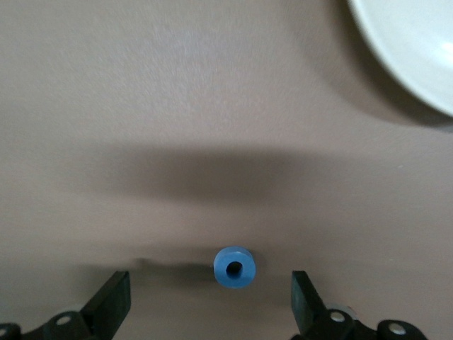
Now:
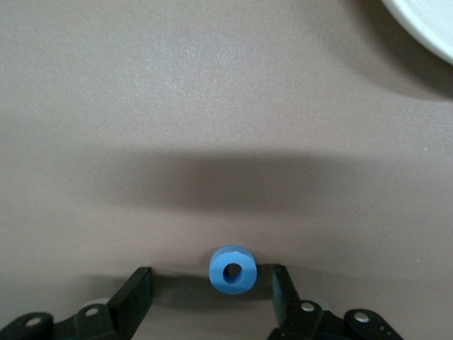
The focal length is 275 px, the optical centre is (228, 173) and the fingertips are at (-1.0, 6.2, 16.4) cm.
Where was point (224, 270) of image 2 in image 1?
[227, 268]
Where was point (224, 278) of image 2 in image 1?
[227, 274]
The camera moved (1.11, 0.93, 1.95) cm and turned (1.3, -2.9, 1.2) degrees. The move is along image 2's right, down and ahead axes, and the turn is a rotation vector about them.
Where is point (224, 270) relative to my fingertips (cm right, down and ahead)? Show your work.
Match in image 1: (227, 268)
Lens distortion: small
With the camera's turn undone = (227, 268) rotated by (-1.3, 2.9, -1.2) degrees = (243, 275)
Shift in x = 243 - 224 = 19 px
Pixels from centre = 243 - 228 = 15 px
Depth = (focal length * move right - pixels from centre * move ahead) / shift = (275 * 1.11 - 15 * 1.95) / 19 = (305.25 - 29.25) / 19 = 276 / 19 = 14.5 cm
Right of the camera = (x - centre x) * depth / focal length = (224 - 228) * 14.5 / 275 = -0.2 cm
Down from the camera = (y - centre y) * depth / focal length = (270 - 173) * 14.5 / 275 = 5.1 cm
From the fingertips = (right, down, depth) - fingertips = (-0.2, 5.1, 14.5) - (-1.0, 6.2, 16.4) = (0.8, -1.1, -1.9) cm
If I closed now, would that point be between the fingertips? maybe
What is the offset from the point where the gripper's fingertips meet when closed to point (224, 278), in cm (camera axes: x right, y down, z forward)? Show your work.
Match in image 1: (227, 274)
Lens distortion: small
With the camera's turn undone = (227, 274) rotated by (-1.3, 2.9, -1.2) degrees = (243, 281)
Shift in x = 243 - 224 = 19 px
Pixels from centre = 243 - 228 = 15 px
Depth = (focal length * move right - pixels from centre * move ahead) / shift = (275 * 1.11 - 15 * 1.95) / 19 = (305.25 - 29.25) / 19 = 276 / 19 = 14.5 cm
Right of the camera = (x - centre x) * depth / focal length = (224 - 228) * 14.5 / 275 = -0.2 cm
Down from the camera = (y - centre y) * depth / focal length = (278 - 173) * 14.5 / 275 = 5.5 cm
From the fingertips = (right, down, depth) - fingertips = (-0.2, 5.5, 14.5) - (-1.0, 6.2, 16.4) = (0.8, -0.7, -1.9) cm
If I closed now, would that point be between the fingertips? yes
